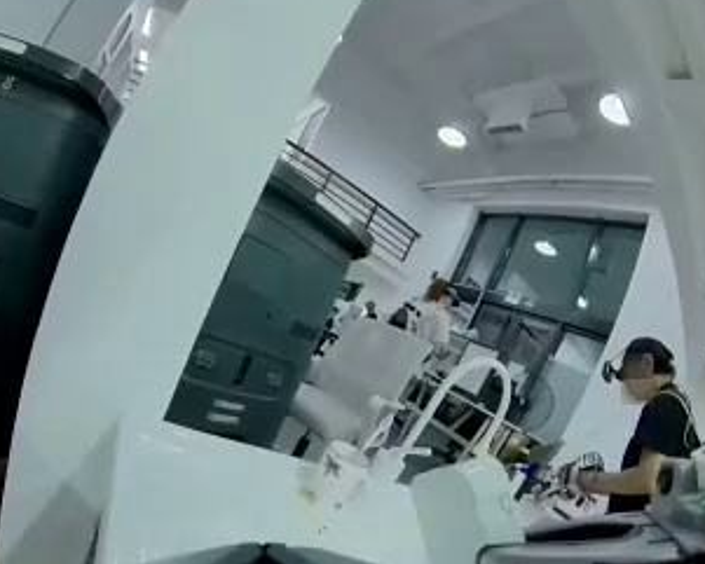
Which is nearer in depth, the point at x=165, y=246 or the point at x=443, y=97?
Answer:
the point at x=165, y=246
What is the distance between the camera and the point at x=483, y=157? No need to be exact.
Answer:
6.8 m
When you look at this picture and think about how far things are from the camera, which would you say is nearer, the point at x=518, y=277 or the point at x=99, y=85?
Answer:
the point at x=99, y=85
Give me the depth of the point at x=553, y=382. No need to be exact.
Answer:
4.9 m
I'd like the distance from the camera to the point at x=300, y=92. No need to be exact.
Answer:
0.5 m
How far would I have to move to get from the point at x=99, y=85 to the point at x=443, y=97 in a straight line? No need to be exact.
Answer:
6.2 m
